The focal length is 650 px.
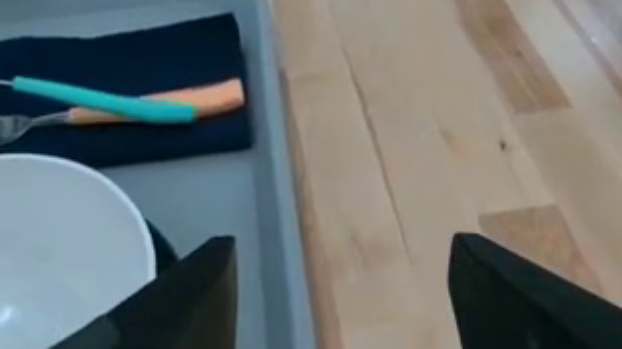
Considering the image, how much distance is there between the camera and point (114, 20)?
484mm

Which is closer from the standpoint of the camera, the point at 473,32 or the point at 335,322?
the point at 335,322

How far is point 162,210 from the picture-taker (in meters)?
0.366

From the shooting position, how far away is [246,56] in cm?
44.2

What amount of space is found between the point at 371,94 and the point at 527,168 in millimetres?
110

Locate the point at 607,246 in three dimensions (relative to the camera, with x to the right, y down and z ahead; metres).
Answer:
(0.157, 0.038, 0.347)

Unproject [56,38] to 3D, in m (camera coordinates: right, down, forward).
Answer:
(-0.178, -0.095, 0.444)

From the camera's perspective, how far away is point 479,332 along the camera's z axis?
0.095 m

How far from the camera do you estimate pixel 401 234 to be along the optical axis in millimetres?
354

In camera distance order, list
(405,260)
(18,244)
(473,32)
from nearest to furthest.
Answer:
(18,244), (405,260), (473,32)

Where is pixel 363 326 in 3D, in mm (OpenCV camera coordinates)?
(25, 73, 318)

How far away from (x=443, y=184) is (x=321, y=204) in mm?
72

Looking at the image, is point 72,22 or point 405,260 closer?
point 405,260

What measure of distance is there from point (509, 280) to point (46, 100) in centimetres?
38.7

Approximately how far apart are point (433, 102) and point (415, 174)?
66mm

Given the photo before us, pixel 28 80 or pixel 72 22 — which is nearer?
pixel 28 80

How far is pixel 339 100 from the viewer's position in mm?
428

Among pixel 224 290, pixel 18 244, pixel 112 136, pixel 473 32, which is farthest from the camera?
pixel 473 32

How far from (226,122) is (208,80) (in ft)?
0.119

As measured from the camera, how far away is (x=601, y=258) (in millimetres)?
343

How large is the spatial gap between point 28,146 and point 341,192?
0.192m

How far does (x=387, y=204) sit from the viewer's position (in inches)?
14.49

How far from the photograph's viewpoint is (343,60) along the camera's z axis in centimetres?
45.6
